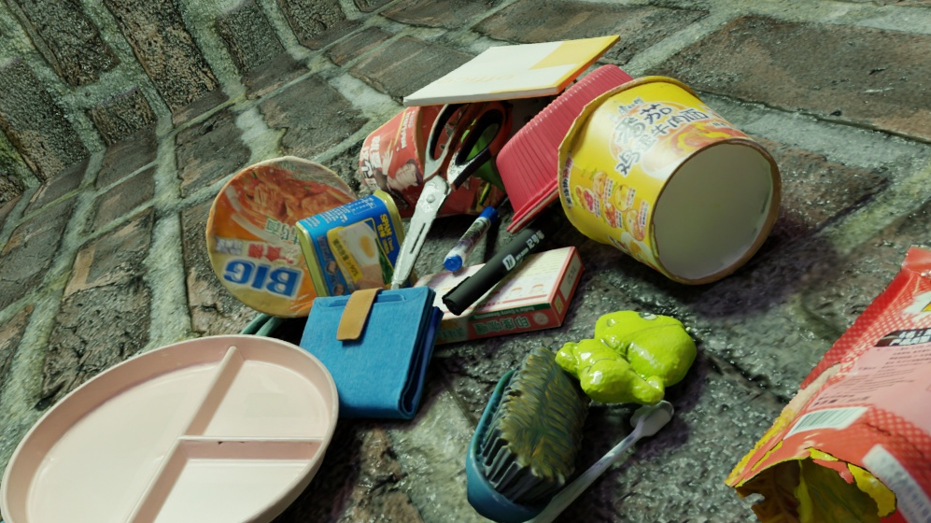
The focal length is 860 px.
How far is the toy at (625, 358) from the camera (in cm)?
53.5
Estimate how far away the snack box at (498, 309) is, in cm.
70.5
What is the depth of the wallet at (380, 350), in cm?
67.8
